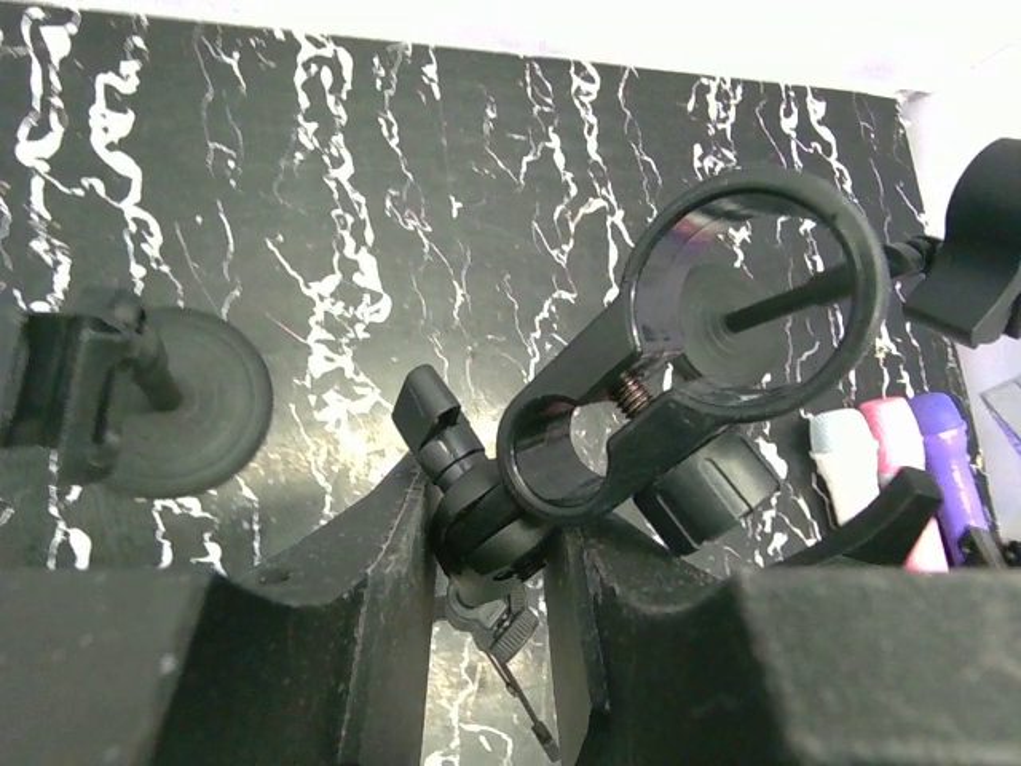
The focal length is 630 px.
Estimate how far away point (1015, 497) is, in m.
0.607
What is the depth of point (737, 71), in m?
0.577
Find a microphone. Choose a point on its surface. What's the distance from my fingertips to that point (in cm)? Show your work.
Where the fingertips would meet: pixel (490, 464), depth ≈ 14.9 cm
Microphone: pixel (846, 450), depth ≈ 49.8 cm
Ahead = object depth - fingertip depth = 49.8 - 14.9 = 34.9 cm
Right of the fingertips ≈ 28.1 cm
Down from the fingertips ≈ 3.2 cm
Total distance = sqrt(ahead^2 + right^2 + down^2) = sqrt(34.9^2 + 28.1^2 + 3.2^2) = 44.9 cm
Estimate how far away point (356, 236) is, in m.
0.433
